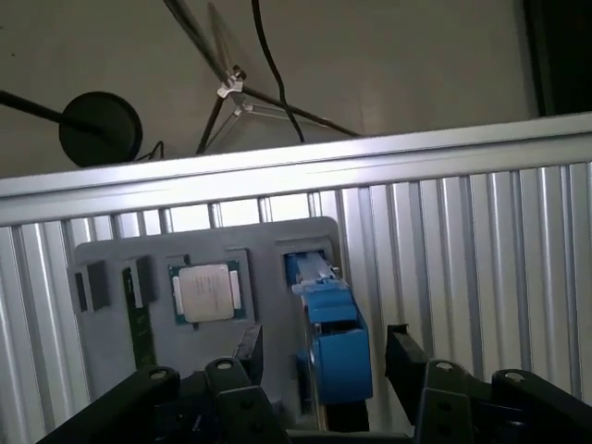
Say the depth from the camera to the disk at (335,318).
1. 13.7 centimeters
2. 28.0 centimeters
1. 13.7 centimeters
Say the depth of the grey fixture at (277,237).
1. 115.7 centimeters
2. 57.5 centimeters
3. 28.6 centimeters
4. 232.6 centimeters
3. 28.6 centimeters
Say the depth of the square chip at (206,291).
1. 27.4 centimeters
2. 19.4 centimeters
1. 27.4 centimeters
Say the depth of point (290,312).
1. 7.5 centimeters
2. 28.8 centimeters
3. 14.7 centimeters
2. 28.8 centimeters
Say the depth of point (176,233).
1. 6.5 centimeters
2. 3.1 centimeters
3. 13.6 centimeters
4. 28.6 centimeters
4. 28.6 centimeters
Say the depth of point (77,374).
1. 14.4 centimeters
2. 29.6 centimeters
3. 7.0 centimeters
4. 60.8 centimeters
2. 29.6 centimeters
